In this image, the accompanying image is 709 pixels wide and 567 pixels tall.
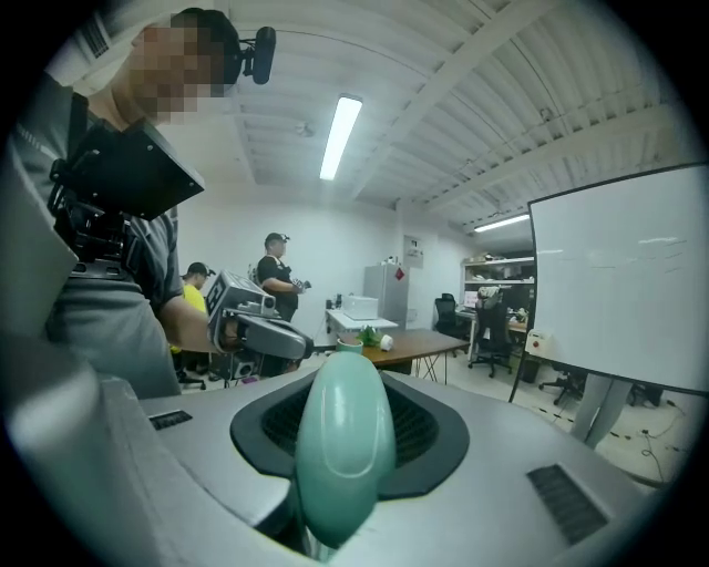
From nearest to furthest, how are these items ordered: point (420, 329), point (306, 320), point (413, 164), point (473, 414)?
point (473, 414) < point (420, 329) < point (413, 164) < point (306, 320)

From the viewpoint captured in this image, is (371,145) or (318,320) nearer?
(371,145)

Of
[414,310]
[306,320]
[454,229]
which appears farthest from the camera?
[454,229]

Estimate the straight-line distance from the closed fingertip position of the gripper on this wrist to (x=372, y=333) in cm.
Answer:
141.5

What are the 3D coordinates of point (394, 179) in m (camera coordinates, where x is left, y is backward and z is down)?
(-0.885, -3.197, -2.065)

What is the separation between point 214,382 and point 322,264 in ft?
9.129

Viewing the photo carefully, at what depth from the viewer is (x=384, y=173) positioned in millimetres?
3023

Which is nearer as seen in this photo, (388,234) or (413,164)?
(413,164)

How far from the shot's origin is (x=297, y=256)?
324.8cm

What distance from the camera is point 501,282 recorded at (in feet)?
11.369

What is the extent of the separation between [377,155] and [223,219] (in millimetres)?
3148

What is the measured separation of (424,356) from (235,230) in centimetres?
370.9

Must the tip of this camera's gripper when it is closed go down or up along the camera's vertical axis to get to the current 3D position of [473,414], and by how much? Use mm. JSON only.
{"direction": "down", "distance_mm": 19}

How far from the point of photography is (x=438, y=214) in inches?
170.56

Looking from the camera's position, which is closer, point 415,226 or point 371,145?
point 371,145

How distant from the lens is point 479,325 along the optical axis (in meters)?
2.726

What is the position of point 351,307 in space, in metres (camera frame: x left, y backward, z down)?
(0.017, -2.481, 0.438)

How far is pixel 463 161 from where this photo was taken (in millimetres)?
2249

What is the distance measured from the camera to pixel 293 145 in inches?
90.65

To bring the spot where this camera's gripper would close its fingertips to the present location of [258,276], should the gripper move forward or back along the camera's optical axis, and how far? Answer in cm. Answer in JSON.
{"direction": "forward", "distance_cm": 196.4}

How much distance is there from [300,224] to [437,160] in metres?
2.843

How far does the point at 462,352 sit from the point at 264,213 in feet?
17.865

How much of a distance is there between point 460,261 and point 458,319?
5.794 feet

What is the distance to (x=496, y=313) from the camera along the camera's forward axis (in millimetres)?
2335

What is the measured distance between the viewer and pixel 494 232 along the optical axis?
4249mm

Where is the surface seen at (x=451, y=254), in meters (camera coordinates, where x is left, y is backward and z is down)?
(-2.872, -4.473, -0.695)

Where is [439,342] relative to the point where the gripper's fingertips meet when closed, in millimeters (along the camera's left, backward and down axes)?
(-906, -1470, 623)
